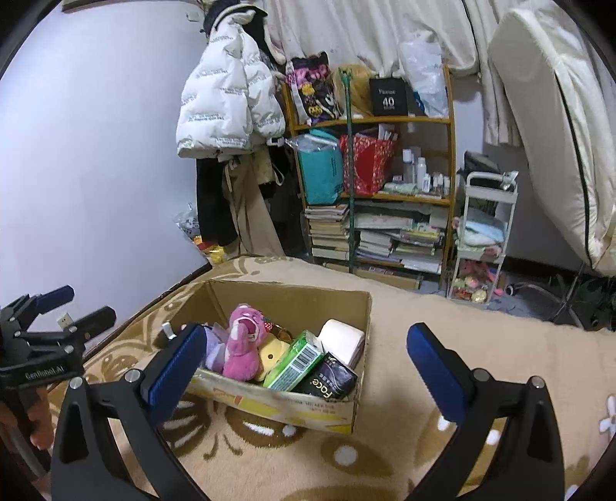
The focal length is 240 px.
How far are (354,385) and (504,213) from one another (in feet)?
3.514

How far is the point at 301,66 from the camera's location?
74.4 cm

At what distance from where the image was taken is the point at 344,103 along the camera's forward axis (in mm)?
843

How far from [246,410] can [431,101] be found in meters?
1.028

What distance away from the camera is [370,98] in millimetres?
796

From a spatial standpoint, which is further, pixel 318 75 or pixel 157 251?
pixel 157 251

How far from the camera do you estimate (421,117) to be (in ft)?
2.306

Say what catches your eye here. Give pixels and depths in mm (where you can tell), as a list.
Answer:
- green tissue pack (297, 360): 228 mm
- pink plush bear (245, 343): 261 mm
- open brown cardboard box (289, 305): 320 mm
- white puffer jacket (223, 100): 701 mm
- yellow plush toy (272, 357)
- pale pink tissue pack (343, 339): 271 mm

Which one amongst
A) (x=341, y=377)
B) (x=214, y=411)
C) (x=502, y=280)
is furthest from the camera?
(x=502, y=280)

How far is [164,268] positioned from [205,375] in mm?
1173

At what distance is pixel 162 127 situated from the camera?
960 mm

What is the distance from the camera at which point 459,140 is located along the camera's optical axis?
858 mm

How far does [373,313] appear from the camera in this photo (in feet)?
1.297

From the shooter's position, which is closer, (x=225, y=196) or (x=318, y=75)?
(x=318, y=75)

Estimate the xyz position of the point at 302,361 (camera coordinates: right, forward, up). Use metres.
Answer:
(-0.005, 0.228, -0.109)

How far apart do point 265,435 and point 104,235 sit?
1166mm

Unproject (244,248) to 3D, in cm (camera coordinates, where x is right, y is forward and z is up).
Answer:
(-33.6, 124.4, 3.8)

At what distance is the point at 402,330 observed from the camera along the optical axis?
1.151 ft
